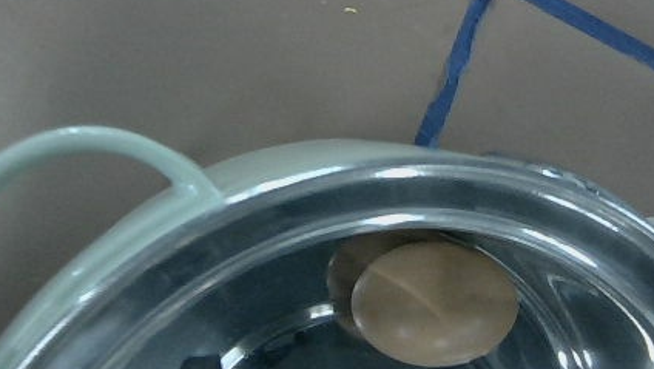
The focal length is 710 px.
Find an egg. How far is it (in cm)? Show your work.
Position in the image: (434, 304)
Endpoints: (350, 304), (517, 304)
Span in pixels = 517 - 350 = 167 px
True span: about 6.1 cm
Distance = focal length * true span / span in pixels = 710 * 6.1 / 167 = 25.9 cm
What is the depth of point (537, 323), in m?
0.292
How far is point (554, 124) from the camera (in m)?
0.364
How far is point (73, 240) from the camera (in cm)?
30.7
